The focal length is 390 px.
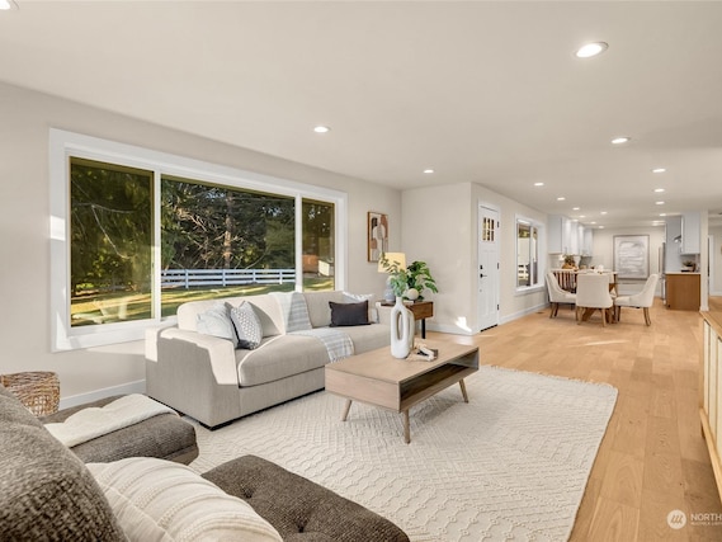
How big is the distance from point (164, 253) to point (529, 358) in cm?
413

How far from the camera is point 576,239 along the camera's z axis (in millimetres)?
11667

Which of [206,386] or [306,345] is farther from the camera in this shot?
[306,345]

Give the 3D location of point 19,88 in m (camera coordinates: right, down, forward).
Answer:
(-2.43, -1.30, 2.77)

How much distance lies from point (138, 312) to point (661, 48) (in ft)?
14.1

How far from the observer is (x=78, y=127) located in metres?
3.04

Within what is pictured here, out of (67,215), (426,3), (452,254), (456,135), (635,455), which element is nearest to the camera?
(426,3)

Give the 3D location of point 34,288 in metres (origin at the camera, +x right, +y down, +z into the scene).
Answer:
(-2.37, 0.13, 2.83)

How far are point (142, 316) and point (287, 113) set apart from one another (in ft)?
7.35

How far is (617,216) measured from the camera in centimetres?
1042

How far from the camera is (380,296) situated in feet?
20.6

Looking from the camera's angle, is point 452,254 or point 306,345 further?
point 452,254

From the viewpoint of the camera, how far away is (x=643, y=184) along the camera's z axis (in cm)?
616

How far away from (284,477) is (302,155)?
3809mm

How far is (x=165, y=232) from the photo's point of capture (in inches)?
149

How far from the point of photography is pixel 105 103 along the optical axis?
303 cm

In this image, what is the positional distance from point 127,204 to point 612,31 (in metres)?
3.76

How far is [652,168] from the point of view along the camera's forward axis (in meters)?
5.14

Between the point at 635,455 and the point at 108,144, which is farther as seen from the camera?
the point at 108,144

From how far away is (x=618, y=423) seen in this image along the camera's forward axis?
2817 millimetres

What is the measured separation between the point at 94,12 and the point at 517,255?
7510 mm

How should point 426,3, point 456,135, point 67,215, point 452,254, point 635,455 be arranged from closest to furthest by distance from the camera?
point 426,3 → point 635,455 → point 67,215 → point 456,135 → point 452,254

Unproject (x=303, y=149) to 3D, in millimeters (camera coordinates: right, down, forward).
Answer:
(-620, -1316, 4257)
